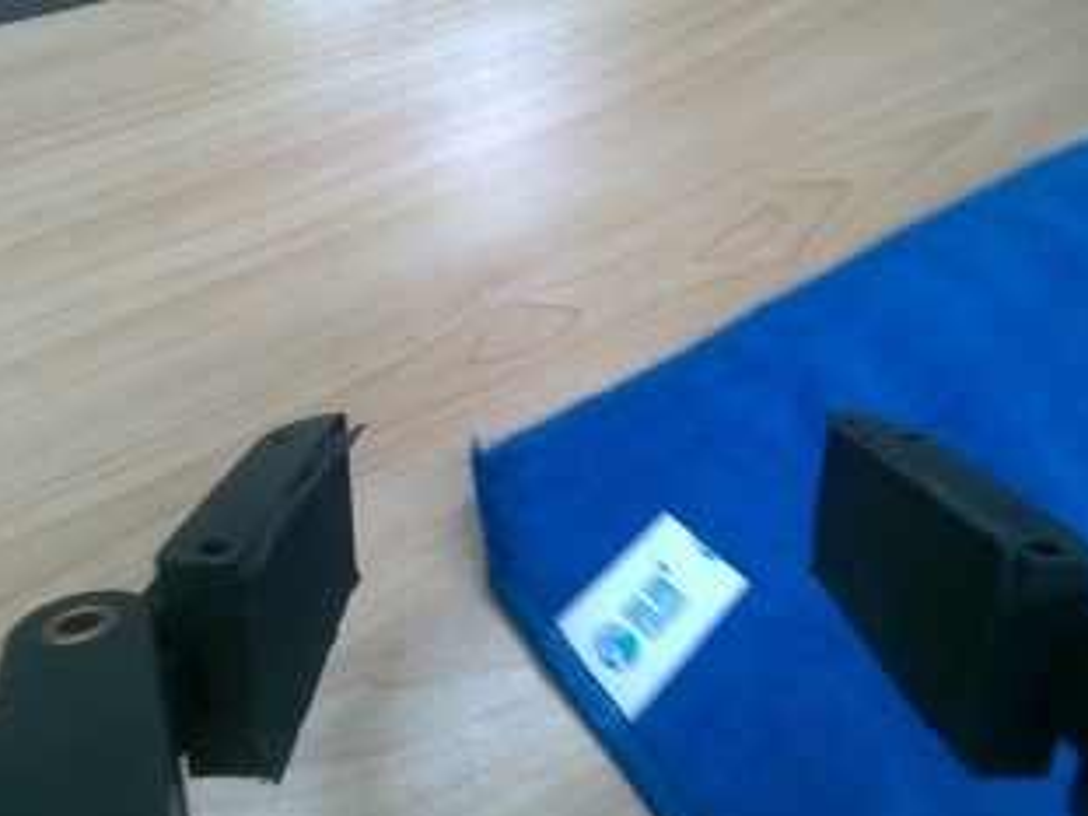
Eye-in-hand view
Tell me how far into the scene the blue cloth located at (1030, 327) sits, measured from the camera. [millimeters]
approx. 193 millimeters
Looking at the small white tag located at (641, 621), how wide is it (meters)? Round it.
approx. 0.02 meters
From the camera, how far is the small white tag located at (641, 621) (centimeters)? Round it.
approx. 14 centimeters
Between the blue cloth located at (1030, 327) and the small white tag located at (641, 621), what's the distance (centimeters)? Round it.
approx. 13 centimeters
